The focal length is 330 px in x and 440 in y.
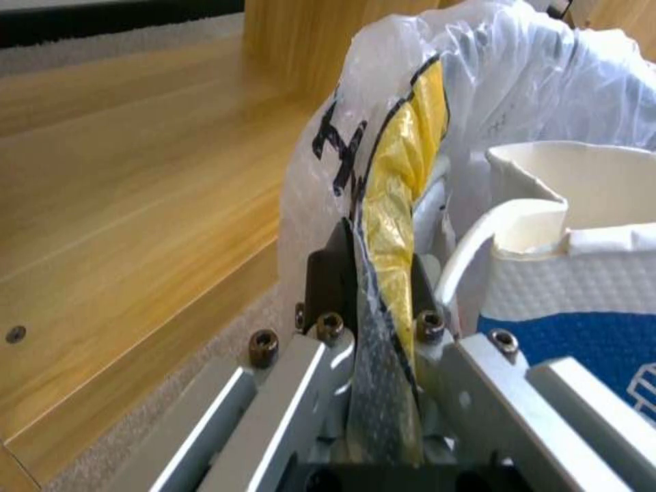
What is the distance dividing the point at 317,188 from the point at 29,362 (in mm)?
305

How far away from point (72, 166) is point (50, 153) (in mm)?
32

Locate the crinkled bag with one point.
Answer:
(547, 82)

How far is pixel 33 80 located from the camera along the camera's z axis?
1.588 feet

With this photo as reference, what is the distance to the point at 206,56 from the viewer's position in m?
0.656

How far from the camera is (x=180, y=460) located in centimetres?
6.8

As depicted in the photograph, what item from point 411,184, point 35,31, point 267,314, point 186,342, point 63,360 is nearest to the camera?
point 411,184

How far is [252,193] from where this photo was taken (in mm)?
486

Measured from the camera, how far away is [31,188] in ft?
1.262

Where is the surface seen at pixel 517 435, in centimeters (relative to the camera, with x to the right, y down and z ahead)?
(3.9, 2.9, 6.8)

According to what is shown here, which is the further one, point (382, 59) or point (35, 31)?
point (35, 31)

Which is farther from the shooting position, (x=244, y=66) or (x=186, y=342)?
(x=244, y=66)

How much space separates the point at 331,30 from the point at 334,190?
20.59 inches

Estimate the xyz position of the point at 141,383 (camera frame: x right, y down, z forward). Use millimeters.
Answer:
(-198, 108, 355)

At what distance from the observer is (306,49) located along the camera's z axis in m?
0.642

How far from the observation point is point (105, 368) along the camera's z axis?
30.6 centimetres

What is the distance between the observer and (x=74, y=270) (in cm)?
34.5

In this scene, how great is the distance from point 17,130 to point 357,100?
1.644 feet
